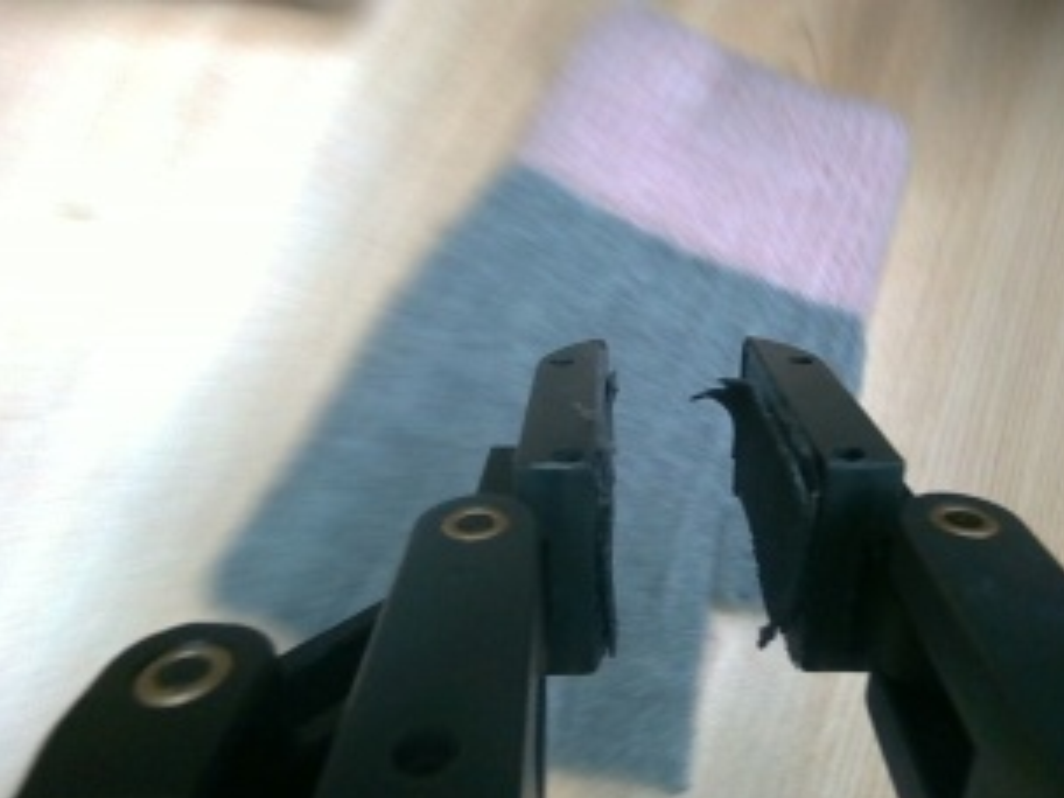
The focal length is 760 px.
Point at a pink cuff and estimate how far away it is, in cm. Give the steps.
Pixel: (750, 166)
Edge pixels: (559, 84), (891, 224)
Apparent size = sqrt((891 - 559)^2 + (224 - 84)^2) = 360 px
Real size ≈ 8.3 cm
Distance from the camera = focal length * real size / apparent size = 760 * 8.3 / 360 = 17.5 cm
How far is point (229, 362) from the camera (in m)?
0.146
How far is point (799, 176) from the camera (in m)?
0.167
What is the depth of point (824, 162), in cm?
17.0
